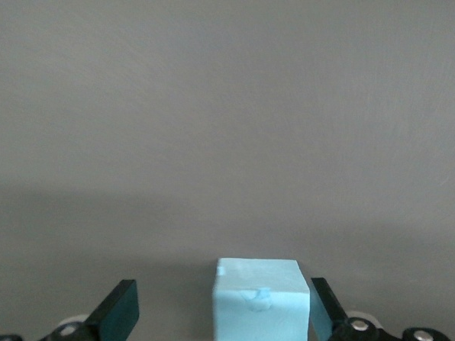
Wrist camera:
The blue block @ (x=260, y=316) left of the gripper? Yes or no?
No.
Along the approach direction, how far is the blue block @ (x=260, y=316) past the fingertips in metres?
0.018 meters or so.
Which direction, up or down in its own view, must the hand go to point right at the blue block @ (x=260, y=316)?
In the picture, down.
